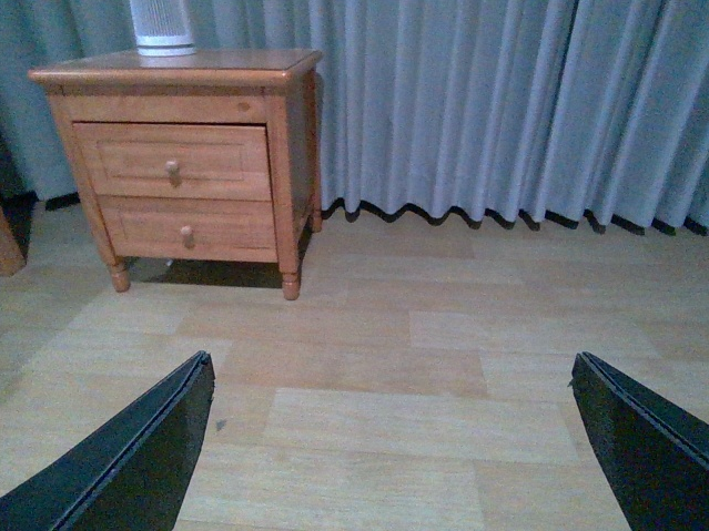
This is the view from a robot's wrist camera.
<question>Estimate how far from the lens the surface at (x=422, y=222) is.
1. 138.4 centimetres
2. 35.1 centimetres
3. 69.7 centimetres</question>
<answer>1.</answer>
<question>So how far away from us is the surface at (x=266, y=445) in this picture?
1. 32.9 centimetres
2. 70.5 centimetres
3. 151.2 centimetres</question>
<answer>2.</answer>
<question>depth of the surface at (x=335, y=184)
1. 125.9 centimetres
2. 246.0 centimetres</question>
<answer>1.</answer>
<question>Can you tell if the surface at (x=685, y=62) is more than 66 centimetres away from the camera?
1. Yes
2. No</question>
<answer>1.</answer>
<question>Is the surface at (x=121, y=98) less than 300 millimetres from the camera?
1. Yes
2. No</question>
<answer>2.</answer>
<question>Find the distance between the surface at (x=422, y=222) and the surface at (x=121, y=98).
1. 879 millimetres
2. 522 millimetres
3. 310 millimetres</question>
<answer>1.</answer>
